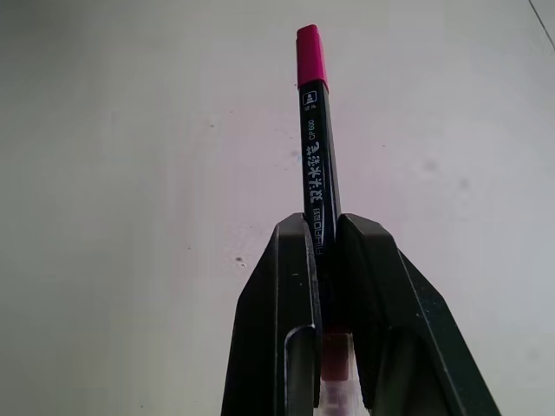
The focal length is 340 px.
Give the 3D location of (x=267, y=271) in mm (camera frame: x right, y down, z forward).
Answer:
(-1, 13, 69)

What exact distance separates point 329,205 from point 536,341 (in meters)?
0.152

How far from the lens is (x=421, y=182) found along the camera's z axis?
20.3 centimetres

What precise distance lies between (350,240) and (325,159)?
29 mm

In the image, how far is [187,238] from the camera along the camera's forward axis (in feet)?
0.583

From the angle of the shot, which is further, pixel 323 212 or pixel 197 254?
pixel 197 254

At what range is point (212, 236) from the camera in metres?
0.180

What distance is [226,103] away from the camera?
21.5cm

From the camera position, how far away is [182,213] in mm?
183

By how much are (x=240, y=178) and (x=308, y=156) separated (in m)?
0.098

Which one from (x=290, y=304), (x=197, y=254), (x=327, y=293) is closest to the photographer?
(x=290, y=304)

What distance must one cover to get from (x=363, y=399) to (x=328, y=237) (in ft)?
0.124

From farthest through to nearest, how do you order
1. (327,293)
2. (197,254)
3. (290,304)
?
(197,254) > (327,293) > (290,304)

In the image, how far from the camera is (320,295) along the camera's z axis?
0.273 ft

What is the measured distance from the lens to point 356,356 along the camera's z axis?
73 mm

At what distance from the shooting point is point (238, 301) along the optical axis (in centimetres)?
6.6

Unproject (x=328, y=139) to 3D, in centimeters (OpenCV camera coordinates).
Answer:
(1.6, -2.0, 10.2)

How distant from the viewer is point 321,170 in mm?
97

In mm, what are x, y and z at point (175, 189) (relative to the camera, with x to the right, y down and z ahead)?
(-54, -10, 189)

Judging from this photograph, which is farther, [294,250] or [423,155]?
[423,155]

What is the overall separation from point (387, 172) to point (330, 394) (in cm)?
15.2

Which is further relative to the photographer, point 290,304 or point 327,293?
point 327,293

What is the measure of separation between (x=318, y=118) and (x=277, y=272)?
0.184 ft
